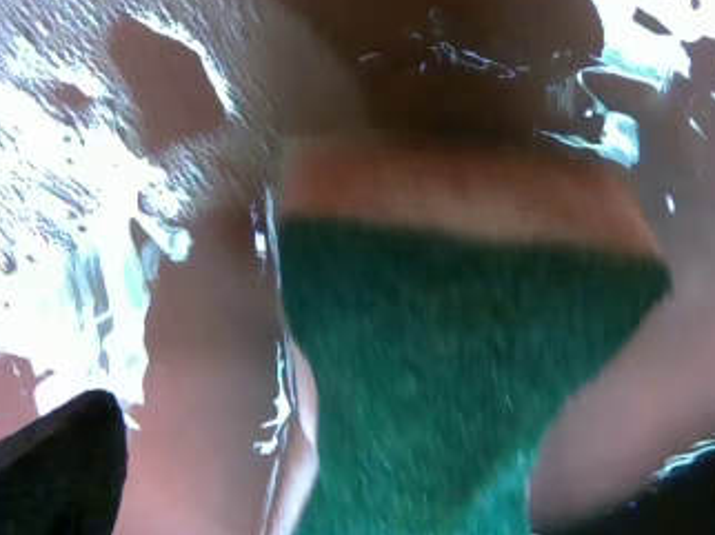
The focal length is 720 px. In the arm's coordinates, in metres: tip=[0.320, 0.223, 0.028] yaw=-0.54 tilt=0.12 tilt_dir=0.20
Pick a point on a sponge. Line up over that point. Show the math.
Sponge: at (458, 327)
Going straight down, the gripper lands at: (423, 431)
Offset right in the image ~ 0.005 m
Offset up in the image ~ 0.016 m
Image right, in the arm's axes = (cos(yaw), sin(yaw)) = (cos(-0.54), sin(-0.54)) = (0.858, -0.514)
Image up, in the arm's axes = (-sin(yaw), cos(yaw)) = (0.514, 0.858)
Move = offset right * image right + offset up * image up = 0.005 * (0.858, -0.514) + 0.016 * (0.514, 0.858) = (0.013, 0.011) m
Goal = tip + move = (0.320, 0.223) + (0.013, 0.011) = (0.333, 0.234) m
Distance to move = sqrt(0.013**2 + 0.011**2) = 0.017 m
Lined up before the move (within 0.02 m)? 0.017 < 0.02, so yes
